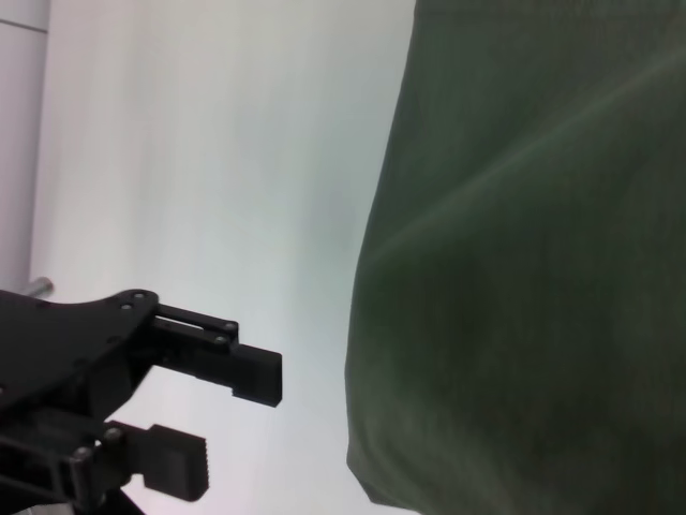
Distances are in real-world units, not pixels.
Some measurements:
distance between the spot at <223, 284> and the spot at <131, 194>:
16.5 cm.
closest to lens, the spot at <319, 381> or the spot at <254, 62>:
The spot at <319, 381>.
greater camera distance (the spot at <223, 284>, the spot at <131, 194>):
The spot at <131, 194>.
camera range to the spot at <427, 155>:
29.2 cm.
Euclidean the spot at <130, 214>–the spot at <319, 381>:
27.3 cm.
